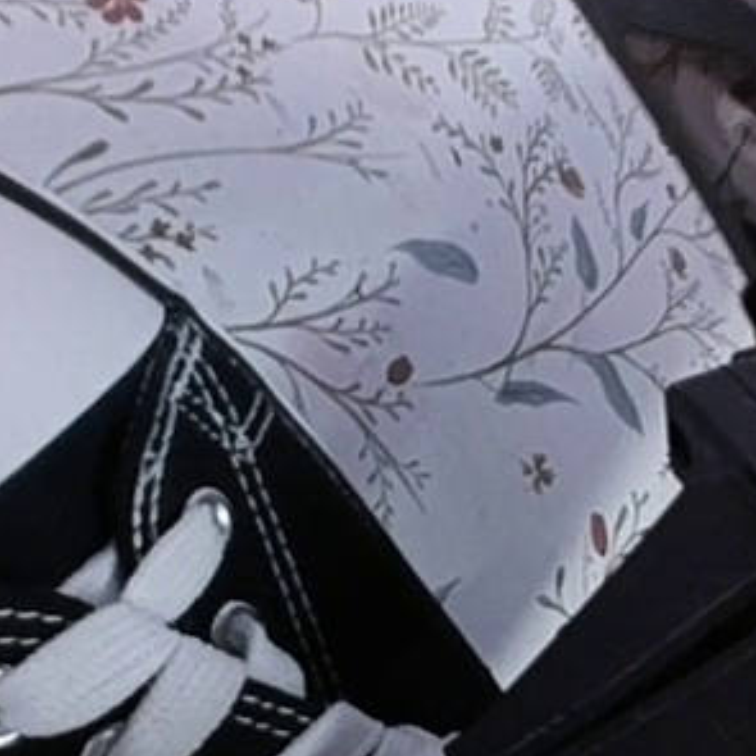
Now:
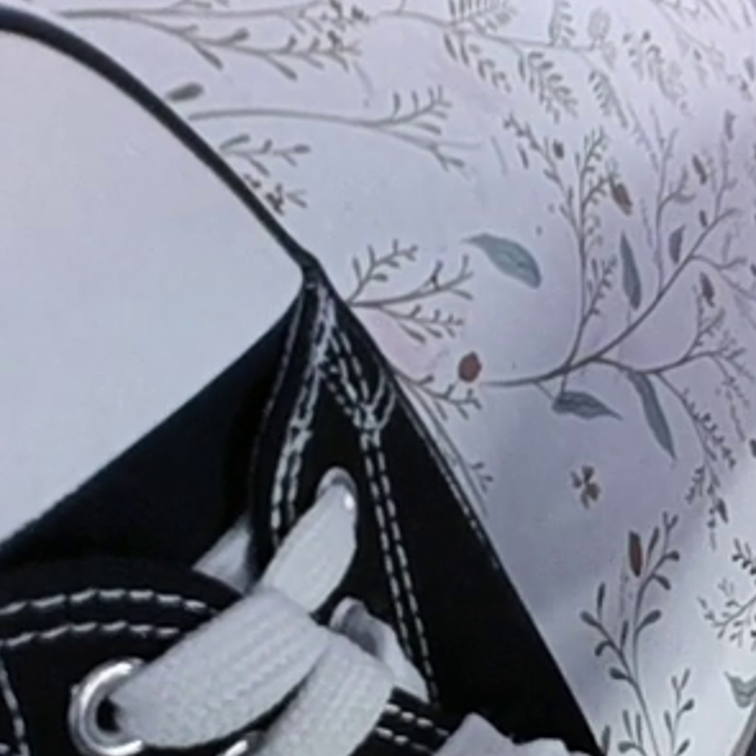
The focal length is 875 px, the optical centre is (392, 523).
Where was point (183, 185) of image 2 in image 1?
[39, 257]
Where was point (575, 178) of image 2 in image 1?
[517, 169]
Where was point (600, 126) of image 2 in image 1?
[546, 114]
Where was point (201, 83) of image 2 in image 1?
[106, 139]
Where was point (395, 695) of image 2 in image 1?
[251, 687]
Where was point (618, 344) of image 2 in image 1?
[572, 329]
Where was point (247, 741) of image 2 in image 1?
[113, 730]
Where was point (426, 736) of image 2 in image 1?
[288, 723]
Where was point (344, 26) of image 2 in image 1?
[254, 59]
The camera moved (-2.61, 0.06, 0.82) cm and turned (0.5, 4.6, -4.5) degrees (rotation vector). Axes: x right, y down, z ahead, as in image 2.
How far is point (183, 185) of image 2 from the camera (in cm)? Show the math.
Match in image 1: (39, 257)
Lens distortion: too large to triangulate
Depth ≈ 8.7 cm
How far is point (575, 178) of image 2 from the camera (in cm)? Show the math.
Match in image 1: (517, 169)
Lens distortion: too large to triangulate
Depth ≈ 22.1 cm
